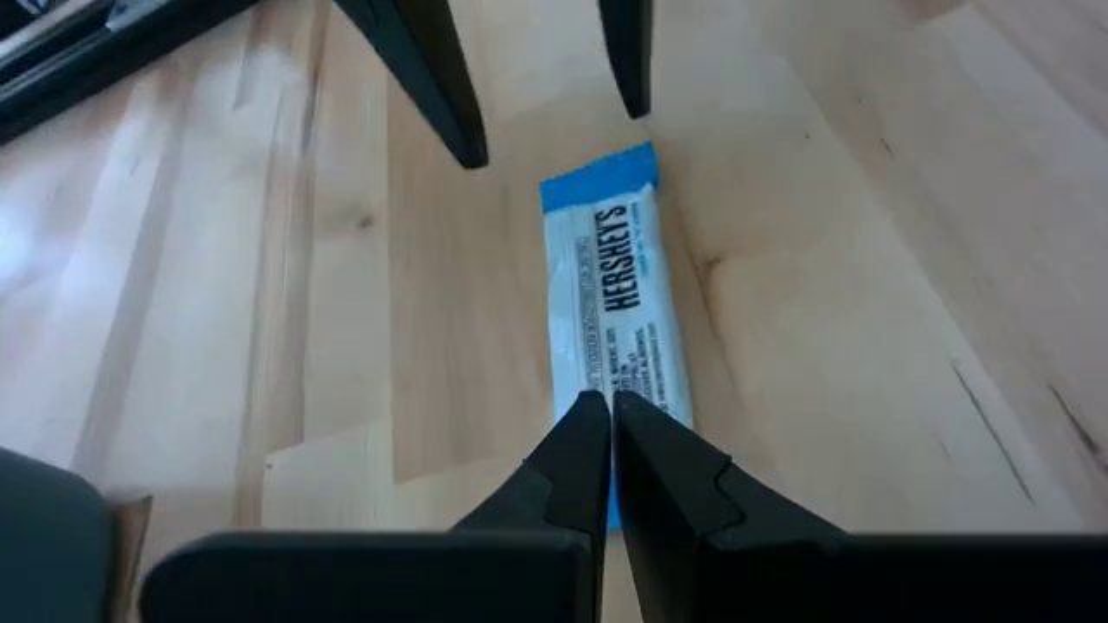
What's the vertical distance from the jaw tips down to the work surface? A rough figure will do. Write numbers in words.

two centimetres

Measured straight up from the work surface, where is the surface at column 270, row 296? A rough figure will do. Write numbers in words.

zero centimetres

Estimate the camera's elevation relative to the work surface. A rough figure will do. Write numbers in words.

twelve centimetres

